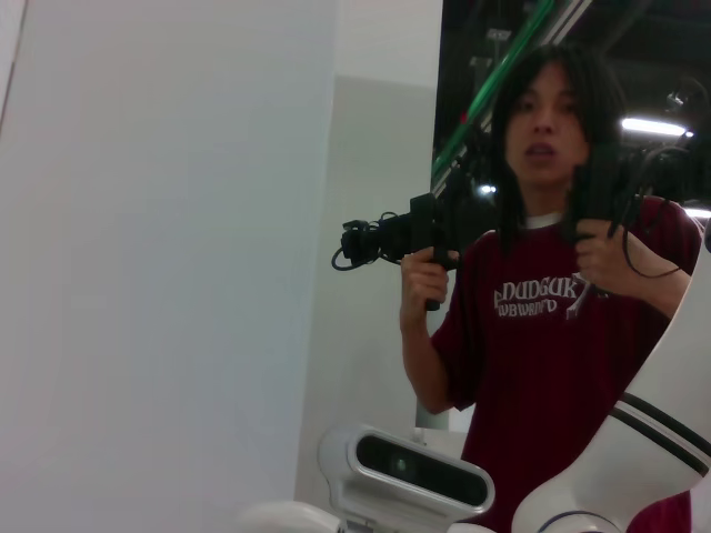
What's the depth of the person near (557, 311) in this frame in centimetres? Answer in JSON.
=> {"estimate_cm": 107.6}
What's the depth of the surface at (47, 178) in this frame in centimetres? Answer in JSON.
=> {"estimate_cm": 77.5}
What's the depth of the surface at (359, 52) in this frame in centimetres? Answer in JSON.
=> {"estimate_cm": 211.1}
What's the depth of the surface at (197, 250) in this frame in centimetres? Answer in JSON.
=> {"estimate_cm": 78.7}
What's the depth of the surface at (250, 238) in this frame in centimetres? Answer in JSON.
=> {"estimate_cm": 80.1}
What's the depth of the surface at (459, 79) in this frame in centimetres? Answer in JSON.
=> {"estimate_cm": 585.8}
